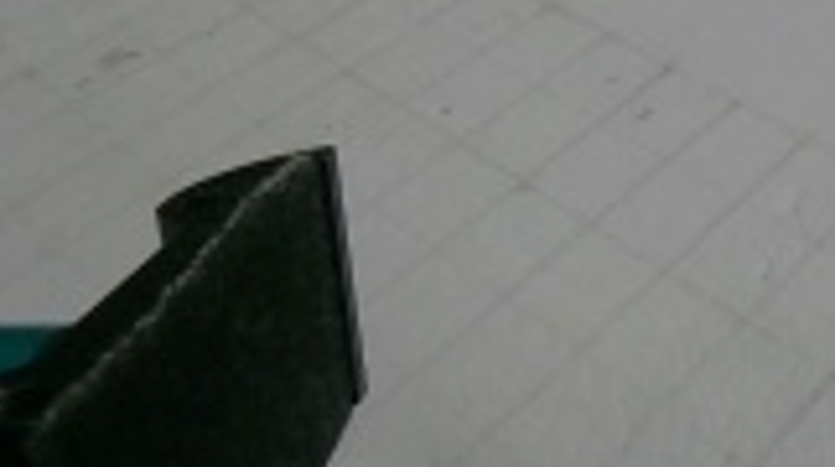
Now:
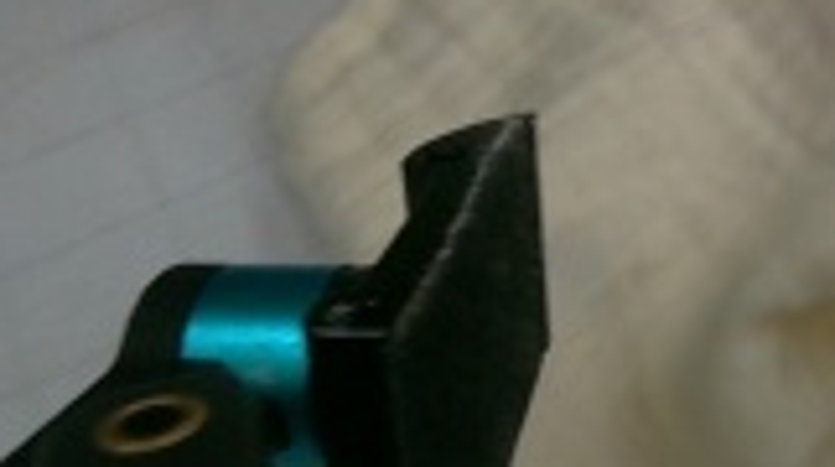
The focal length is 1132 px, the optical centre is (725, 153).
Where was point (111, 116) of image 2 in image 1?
out of view
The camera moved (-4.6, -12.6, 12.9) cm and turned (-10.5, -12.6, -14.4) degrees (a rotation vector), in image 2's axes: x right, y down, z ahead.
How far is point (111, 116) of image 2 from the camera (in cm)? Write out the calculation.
Match in image 1: out of view, so can't triangulate
Depth ≈ 17.1 cm
